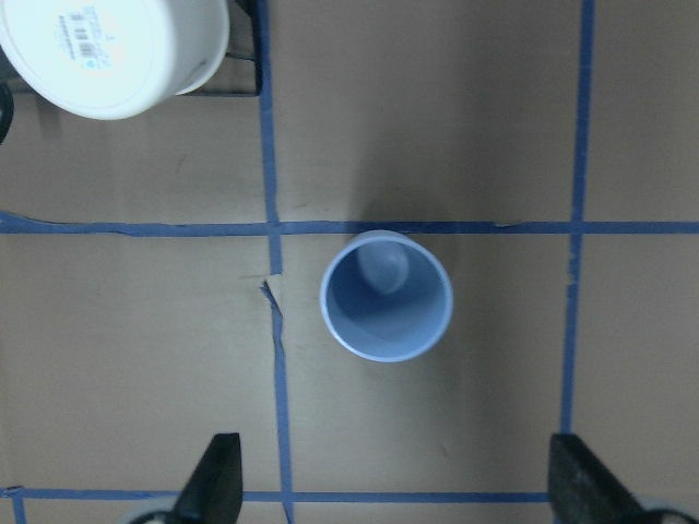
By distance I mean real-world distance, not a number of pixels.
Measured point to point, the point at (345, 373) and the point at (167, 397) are 14 centimetres apart.
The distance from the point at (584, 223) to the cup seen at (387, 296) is 16 centimetres.
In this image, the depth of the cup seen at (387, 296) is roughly 39 centimetres.
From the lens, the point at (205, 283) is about 38 centimetres away.
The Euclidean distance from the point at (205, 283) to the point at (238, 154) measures 10 centimetres.
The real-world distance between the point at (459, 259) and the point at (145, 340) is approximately 25 centimetres.
